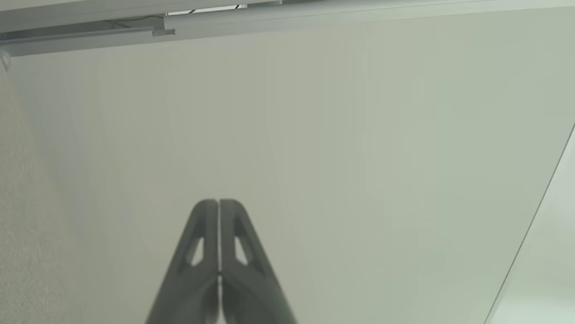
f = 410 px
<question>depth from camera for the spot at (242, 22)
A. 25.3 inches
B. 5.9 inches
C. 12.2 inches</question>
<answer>A</answer>
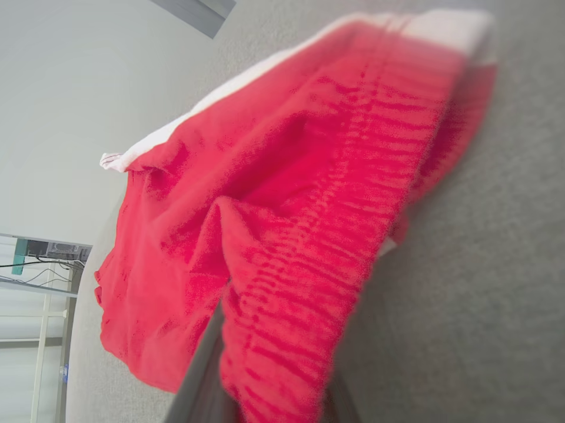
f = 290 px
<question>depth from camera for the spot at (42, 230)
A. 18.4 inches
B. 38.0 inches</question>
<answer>B</answer>
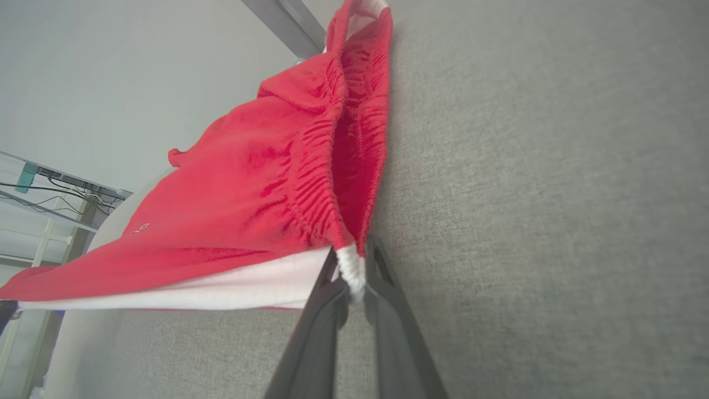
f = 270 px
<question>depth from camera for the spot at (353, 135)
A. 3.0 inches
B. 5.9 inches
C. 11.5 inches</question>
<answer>B</answer>
